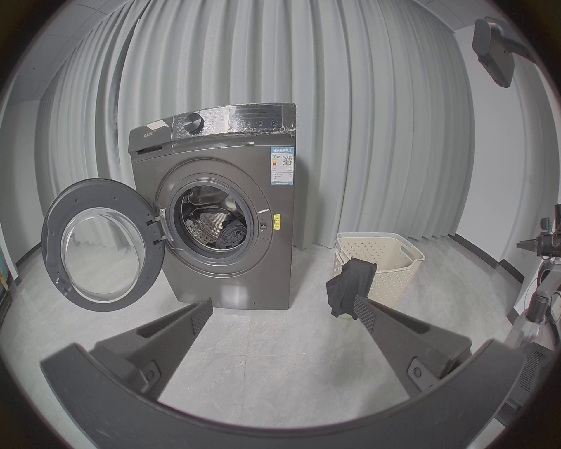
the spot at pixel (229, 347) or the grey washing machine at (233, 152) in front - the grey washing machine at (233, 152)
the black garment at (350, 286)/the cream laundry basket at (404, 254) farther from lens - the cream laundry basket
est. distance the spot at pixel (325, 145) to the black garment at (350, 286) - 91 centimeters
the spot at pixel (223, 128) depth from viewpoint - 37 centimeters
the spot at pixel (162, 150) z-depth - 39 centimeters
